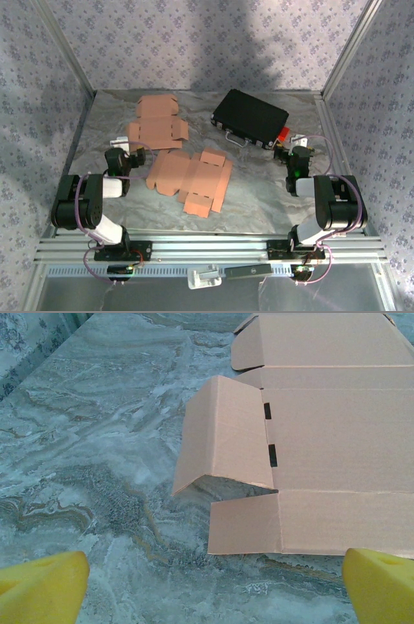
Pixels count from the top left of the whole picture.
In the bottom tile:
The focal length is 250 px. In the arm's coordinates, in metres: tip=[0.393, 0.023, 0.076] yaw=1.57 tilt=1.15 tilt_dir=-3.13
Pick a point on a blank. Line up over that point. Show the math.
Blank: at (330, 442)
Where the gripper would land: (216, 602)
Offset right in the image ≈ 0.082 m
Offset up in the image ≈ 0.097 m
Image right, in the arm's axes = (cos(yaw), sin(yaw)) = (cos(1.57), sin(1.57)) = (0.001, 1.000)
Image up, in the arm's axes = (-sin(yaw), cos(yaw)) = (-1.000, 0.001)
Move = offset right × image right + offset up × image up = 0.082 × (0.001, 1.000) + 0.097 × (-1.000, 0.001) = (-0.097, 0.082) m
New position = tip + move = (0.393, 0.023) + (-0.097, 0.082) = (0.296, 0.105) m
Length of the move = √((-0.097)² + 0.082²) = 0.127 m
Lined up to begin with (within 0.02 m)? 0.127 ≥ 0.02, so no
